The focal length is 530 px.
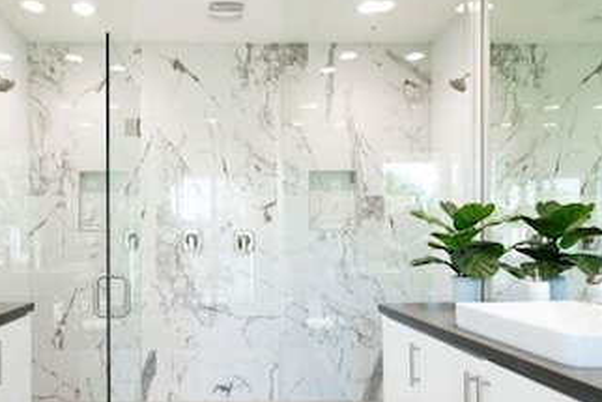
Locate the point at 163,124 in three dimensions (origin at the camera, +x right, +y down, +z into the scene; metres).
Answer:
(-0.99, -0.54, 3.68)

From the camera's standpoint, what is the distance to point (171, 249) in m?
3.60

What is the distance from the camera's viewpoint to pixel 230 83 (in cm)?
378

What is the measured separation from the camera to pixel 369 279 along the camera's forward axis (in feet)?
10.7

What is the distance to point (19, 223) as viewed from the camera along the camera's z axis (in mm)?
3040

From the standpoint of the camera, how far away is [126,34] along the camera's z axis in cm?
320

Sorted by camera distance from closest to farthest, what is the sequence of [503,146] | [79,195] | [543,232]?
[543,232] < [503,146] < [79,195]

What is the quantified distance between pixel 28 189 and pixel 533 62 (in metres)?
2.83

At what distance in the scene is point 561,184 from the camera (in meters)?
2.39

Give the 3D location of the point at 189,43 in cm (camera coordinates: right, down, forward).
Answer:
(-81, -110, 373)

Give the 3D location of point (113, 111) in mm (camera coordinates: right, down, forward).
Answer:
(-772, -363, 2085)

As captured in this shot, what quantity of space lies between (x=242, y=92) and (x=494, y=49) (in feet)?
5.47

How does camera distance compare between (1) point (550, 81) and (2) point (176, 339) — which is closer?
(1) point (550, 81)

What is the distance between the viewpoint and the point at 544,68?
2.53m

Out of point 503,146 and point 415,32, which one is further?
point 415,32

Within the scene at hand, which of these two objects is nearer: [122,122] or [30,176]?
[122,122]

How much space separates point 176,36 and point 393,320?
2430 mm

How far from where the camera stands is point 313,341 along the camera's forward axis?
131 inches

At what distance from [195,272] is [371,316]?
4.05 ft

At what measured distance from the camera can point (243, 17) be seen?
11.1ft

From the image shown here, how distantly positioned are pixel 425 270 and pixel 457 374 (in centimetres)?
144

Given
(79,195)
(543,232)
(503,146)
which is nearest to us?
(543,232)

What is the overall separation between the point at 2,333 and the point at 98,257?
1167 mm
